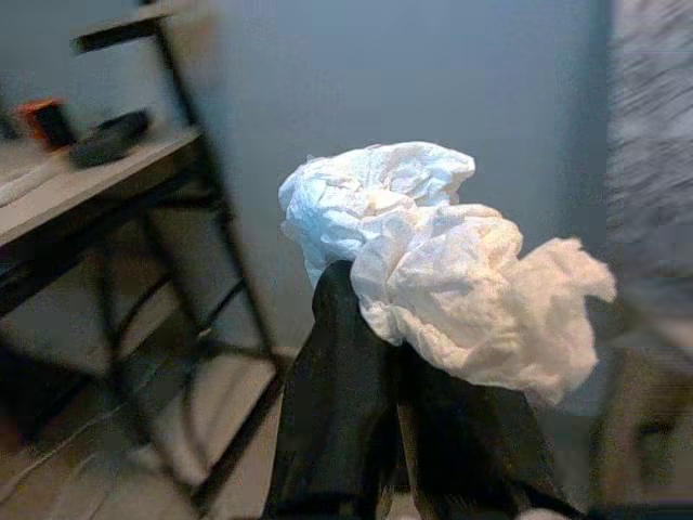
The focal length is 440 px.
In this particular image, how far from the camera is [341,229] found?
0.089m

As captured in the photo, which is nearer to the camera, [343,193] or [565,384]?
[565,384]

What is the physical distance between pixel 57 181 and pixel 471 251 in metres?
0.707

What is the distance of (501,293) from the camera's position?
0.199 ft

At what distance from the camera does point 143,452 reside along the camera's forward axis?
2.932ft

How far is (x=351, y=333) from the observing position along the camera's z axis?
6.5 centimetres

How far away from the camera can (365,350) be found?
0.063m

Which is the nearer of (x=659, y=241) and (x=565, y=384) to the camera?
(x=565, y=384)

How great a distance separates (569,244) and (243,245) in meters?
0.863

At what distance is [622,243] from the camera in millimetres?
391

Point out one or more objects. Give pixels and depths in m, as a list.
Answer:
- crumpled white tissue [433,271]: 0.064 m

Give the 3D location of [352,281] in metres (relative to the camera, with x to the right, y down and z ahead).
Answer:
(0.001, 0.004, 0.073)

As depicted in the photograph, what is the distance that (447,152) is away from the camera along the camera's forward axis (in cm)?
10.6

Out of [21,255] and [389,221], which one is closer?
[389,221]

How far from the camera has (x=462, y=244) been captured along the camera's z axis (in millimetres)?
67

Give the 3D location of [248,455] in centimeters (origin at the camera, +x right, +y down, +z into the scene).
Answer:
(-20.9, 42.3, 92.5)

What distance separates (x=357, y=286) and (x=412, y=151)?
1.92 inches

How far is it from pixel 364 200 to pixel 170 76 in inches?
28.57
